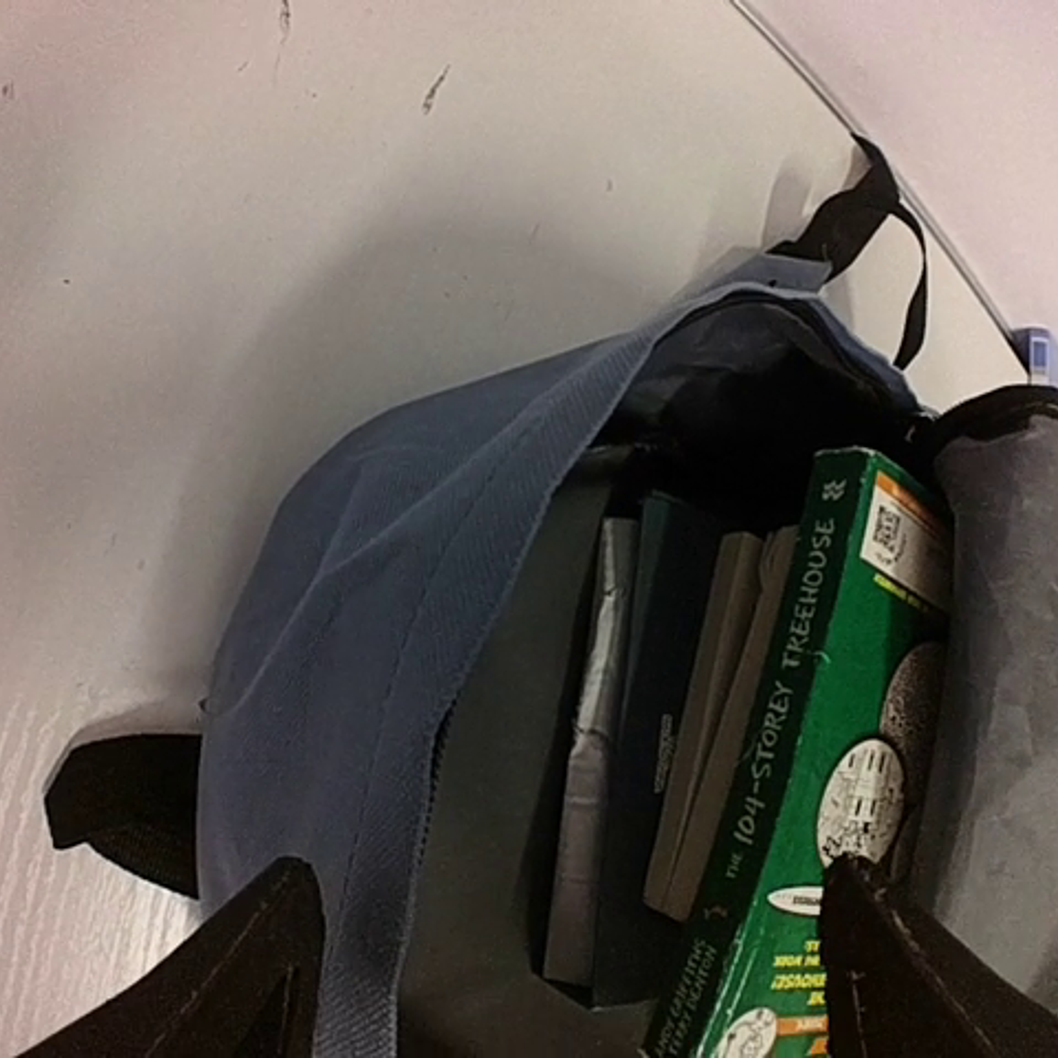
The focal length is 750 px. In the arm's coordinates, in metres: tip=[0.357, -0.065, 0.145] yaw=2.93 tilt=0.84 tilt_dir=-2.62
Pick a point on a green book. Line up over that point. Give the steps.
Green book: pixel (832, 772)
Going straight down, the gripper lands at: (276, 719)
Gap right in the image ≈ 0.125 m
Gap up in the image ≈ -0.014 m
Image right, in the arm's axes = (cos(yaw), sin(yaw)) = (cos(2.93), sin(2.93)) = (-0.978, 0.210)
Image up, in the arm's axes = (-sin(yaw), cos(yaw)) = (-0.210, -0.978)
Move = gap right * image right + gap up * image up = 0.125 * (-0.978, 0.210) + (-0.014) * (-0.210, -0.978) = (-0.119, 0.040) m
Target = tip + move = (0.357, -0.065) + (-0.119, 0.040) = (0.238, -0.025) m
Length of the move = sqrt((-0.119)^2 + 0.040^2) = 0.126 m
Lined up to begin with (within 0.02 m)? 0.126 >= 0.02, so no
